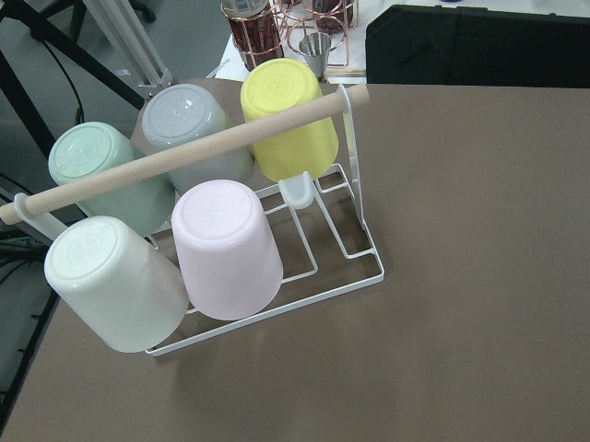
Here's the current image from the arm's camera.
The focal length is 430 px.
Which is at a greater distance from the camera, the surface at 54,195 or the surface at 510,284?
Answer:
surface at 510,284
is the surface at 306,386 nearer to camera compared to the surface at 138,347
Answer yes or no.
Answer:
No.
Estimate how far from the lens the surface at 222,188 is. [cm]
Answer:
27.4
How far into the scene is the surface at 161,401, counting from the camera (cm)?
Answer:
37.4
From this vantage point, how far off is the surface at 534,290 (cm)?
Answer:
36.3
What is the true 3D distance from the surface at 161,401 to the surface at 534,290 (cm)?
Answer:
33.4
